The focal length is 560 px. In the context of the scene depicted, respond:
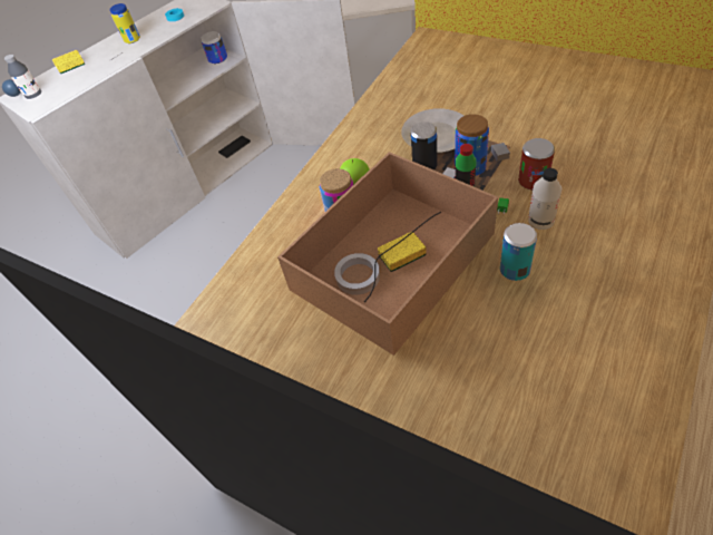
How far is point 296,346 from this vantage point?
3.883 ft

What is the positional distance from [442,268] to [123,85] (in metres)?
1.447

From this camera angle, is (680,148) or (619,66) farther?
(619,66)

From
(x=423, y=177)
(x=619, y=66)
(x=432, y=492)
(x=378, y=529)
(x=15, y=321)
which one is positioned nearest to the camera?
(x=432, y=492)

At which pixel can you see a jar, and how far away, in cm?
[474, 136], 134.0 cm

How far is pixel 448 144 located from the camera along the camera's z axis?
1528mm

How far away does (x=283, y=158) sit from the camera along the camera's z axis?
2614 millimetres

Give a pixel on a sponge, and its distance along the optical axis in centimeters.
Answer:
(402, 252), 126.9 centimeters

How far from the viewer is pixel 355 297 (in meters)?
1.242

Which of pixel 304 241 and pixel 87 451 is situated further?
pixel 87 451

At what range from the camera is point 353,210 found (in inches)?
52.69

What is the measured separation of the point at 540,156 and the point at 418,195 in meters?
0.303

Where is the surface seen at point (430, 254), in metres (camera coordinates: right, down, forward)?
(0.172, -0.030, 1.293)

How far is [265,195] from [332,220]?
1.252m

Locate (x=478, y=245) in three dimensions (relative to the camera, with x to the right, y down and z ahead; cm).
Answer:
(27.7, -4.9, 126.0)

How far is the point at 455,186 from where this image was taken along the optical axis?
128.1 centimetres

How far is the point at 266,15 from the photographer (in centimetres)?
216.7

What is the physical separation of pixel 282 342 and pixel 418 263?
14.08 inches

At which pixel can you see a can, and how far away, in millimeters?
(425, 144), 1392 millimeters

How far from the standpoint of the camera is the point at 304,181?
4.957 feet
